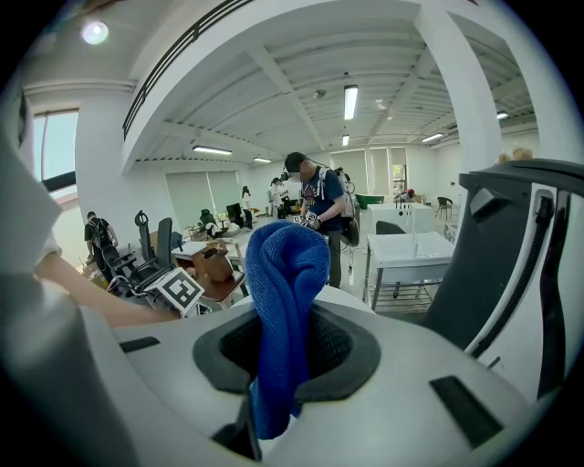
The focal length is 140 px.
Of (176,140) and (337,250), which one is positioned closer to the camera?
(337,250)

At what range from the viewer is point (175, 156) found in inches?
119.93

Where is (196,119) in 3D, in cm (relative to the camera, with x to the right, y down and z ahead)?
(-169.4, -203.5, 181.9)

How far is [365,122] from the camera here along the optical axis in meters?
2.967

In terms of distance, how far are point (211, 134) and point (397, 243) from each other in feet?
12.217

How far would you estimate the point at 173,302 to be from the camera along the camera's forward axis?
0.531 ft

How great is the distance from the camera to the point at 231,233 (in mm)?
4357

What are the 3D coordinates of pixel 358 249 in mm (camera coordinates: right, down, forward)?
(1295, 345, 2434)

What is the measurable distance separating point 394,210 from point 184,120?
178.37 inches

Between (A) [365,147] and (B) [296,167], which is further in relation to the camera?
(A) [365,147]

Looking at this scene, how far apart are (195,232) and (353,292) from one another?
4512mm

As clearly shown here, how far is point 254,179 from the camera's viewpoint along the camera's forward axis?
5.270 metres

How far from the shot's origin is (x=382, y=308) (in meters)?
0.980

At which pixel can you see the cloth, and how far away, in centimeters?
(281, 302), 7.9 centimeters

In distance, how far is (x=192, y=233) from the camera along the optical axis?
383.3 centimetres

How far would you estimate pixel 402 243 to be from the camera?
900 mm

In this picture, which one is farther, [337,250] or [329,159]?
[329,159]

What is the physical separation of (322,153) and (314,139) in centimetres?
84.9
